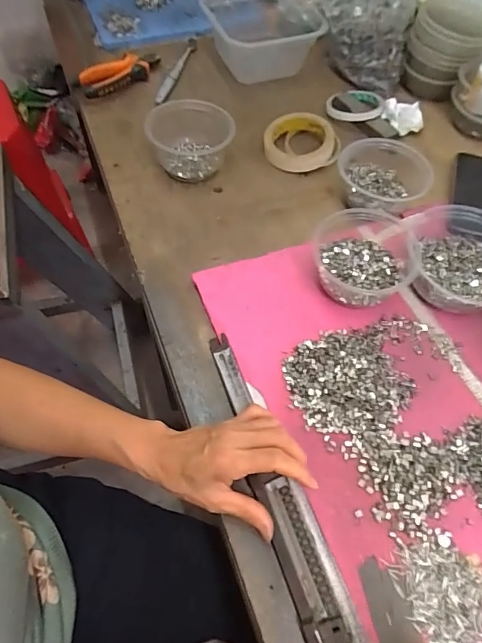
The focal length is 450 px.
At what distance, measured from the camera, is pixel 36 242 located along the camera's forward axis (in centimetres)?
89.2

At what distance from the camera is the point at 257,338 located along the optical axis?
0.502m

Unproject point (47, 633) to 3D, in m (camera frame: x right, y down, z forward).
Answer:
(-0.179, 0.288, 0.419)

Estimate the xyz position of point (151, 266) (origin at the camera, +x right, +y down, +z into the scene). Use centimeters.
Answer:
(-10.8, -6.6, 54.8)

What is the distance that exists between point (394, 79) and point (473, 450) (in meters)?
0.610

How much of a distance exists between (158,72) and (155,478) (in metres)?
0.629

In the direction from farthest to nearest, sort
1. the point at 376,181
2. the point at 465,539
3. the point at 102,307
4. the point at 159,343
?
1. the point at 102,307
2. the point at 376,181
3. the point at 159,343
4. the point at 465,539

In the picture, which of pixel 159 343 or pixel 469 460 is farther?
pixel 159 343

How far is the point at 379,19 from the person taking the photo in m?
0.722

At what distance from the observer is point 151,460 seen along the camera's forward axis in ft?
1.315

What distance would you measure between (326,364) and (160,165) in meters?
0.364

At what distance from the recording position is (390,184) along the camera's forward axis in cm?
59.0

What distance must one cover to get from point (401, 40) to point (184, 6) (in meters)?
0.401

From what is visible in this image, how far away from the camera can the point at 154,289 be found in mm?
534

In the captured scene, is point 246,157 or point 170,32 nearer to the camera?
point 246,157

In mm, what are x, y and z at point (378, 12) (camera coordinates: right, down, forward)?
(216, -486, 712)

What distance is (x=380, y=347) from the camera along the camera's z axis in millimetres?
486

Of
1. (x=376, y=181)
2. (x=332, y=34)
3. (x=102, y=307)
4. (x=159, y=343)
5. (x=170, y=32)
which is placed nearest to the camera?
(x=159, y=343)

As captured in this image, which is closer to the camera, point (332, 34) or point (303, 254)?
point (303, 254)

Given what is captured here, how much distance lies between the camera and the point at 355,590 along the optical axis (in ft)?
1.240

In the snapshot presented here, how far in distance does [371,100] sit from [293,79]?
0.146 m

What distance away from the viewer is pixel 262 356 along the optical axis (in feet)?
1.597

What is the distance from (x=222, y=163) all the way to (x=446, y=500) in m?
0.487
